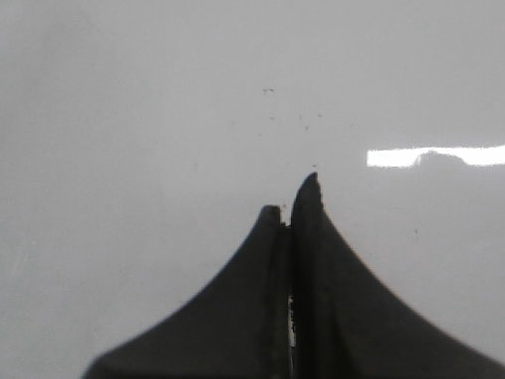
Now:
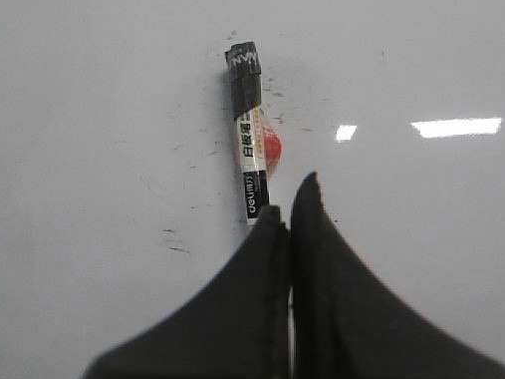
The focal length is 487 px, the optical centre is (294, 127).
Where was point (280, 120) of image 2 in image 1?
hidden
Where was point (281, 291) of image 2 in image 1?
on the gripper
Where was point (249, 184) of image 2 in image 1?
hidden
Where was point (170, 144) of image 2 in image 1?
hidden
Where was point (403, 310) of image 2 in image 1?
on the gripper
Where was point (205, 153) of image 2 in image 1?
hidden
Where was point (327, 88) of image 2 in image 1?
hidden
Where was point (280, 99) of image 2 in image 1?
hidden
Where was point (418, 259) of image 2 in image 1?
out of view
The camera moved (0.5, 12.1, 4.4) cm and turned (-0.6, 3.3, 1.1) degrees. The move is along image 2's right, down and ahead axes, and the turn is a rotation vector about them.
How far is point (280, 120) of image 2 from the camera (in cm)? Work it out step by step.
In image 1: hidden, so can't triangulate
Depth by eye ≈ 32.6 cm
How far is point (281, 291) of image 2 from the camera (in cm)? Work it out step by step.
In image 1: it moves with the camera, so can't triangulate
Depth by eye ≈ 9.2 cm
